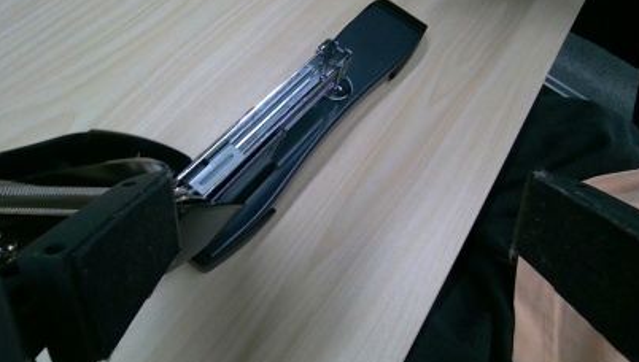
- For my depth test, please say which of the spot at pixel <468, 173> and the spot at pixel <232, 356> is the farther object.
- the spot at pixel <468, 173>
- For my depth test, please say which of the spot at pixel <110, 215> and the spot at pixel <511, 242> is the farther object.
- the spot at pixel <511, 242>
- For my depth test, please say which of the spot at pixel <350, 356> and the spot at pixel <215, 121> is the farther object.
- the spot at pixel <215, 121>
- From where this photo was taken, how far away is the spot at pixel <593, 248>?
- about 7.1 cm
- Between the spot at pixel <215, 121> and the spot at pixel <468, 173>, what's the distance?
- about 17.0 cm
